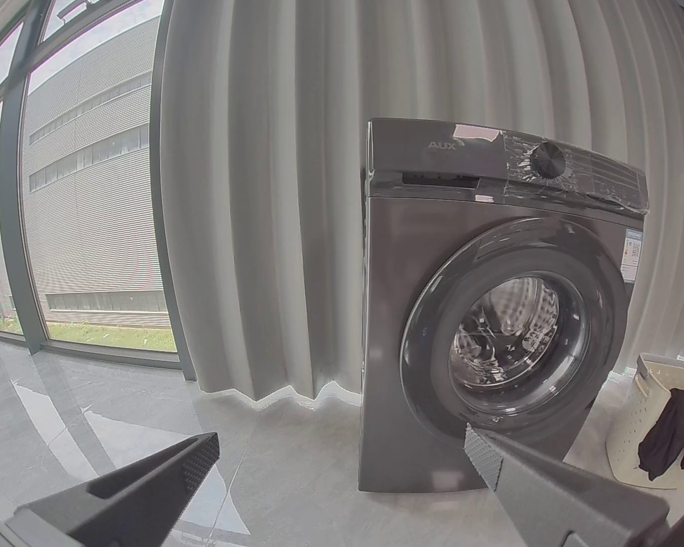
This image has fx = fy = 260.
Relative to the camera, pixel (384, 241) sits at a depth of 41.3 centimetres.
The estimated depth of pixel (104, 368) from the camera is 106.5 centimetres.
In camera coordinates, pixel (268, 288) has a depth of 88.1 centimetres.
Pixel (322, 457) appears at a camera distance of 68.4 centimetres.
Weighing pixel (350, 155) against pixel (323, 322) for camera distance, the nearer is pixel (350, 155).
